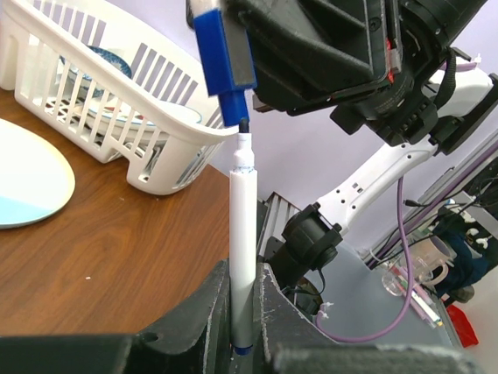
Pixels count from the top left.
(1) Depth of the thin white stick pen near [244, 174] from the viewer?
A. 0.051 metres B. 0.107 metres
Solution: B
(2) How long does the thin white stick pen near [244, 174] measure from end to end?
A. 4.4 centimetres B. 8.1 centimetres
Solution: B
